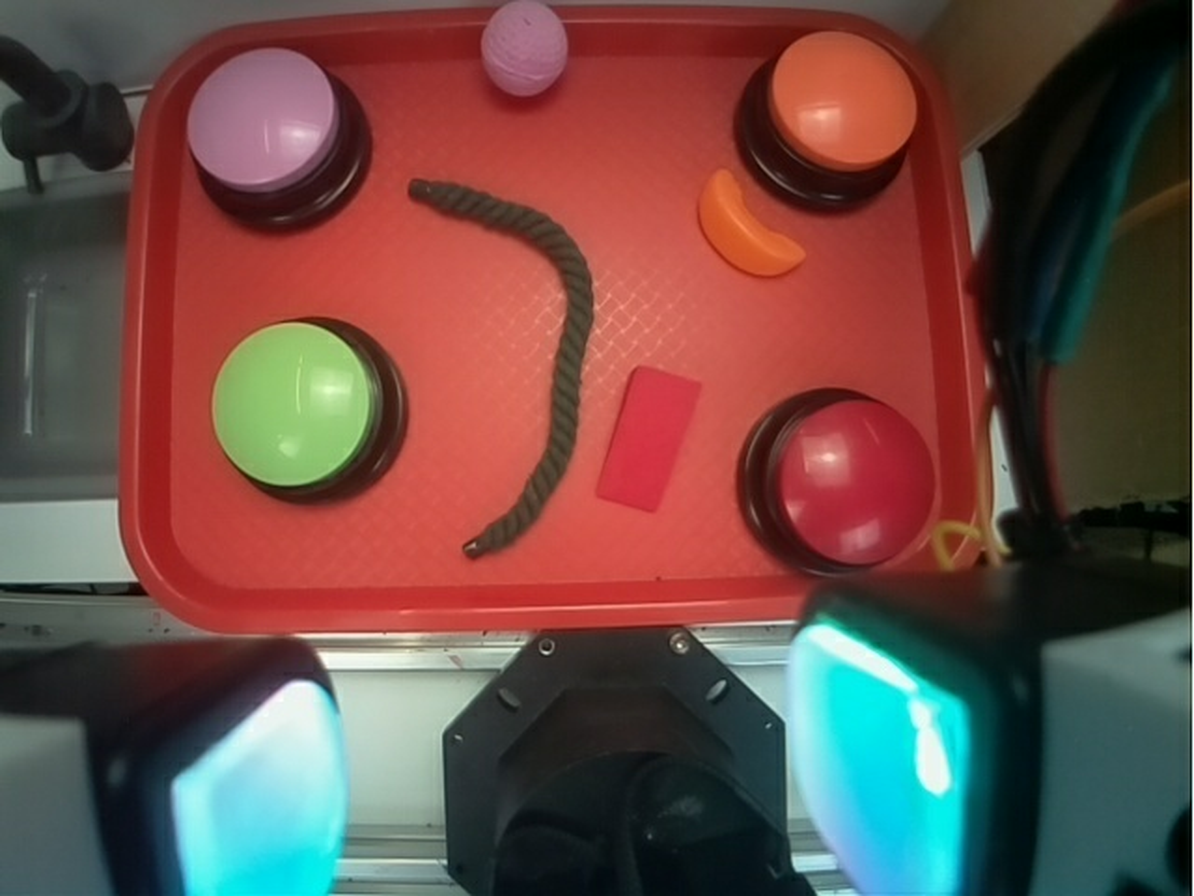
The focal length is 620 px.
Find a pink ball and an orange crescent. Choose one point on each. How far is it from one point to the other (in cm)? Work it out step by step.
Pink ball: at (525, 45), depth ~ 27.1 cm
Orange crescent: at (745, 230), depth ~ 28.5 cm
Difference in the image plane ~ 13.0 cm
Depth difference = 28.5 - 27.1 = 1.4 cm
Distance = sqrt(difference in the image plane**2 + depth difference**2) = sqrt(13.0**2 + 1.4**2) = 13.1 cm
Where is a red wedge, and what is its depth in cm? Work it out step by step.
Position in the image: (648, 437)
Edge pixels: (627, 506), (667, 374)
Apparent span = sqrt((667 - 627)**2 + (506 - 374)**2) = 138 px
Real span ~ 6.3 cm
Depth = focal length * real span / apparent span = 620 * 6.3 / 138 = 28.3 cm
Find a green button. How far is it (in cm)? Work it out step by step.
Position in the image: (297, 406)
Edge pixels: (298, 322), (298, 491)
Apparent span = 491 - 322 = 169 px
Real span ~ 7.1 cm
Depth = focal length * real span / apparent span = 620 * 7.1 / 169 = 26.0 cm
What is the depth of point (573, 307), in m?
0.286
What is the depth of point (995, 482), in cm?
29.0
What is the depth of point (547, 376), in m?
0.289
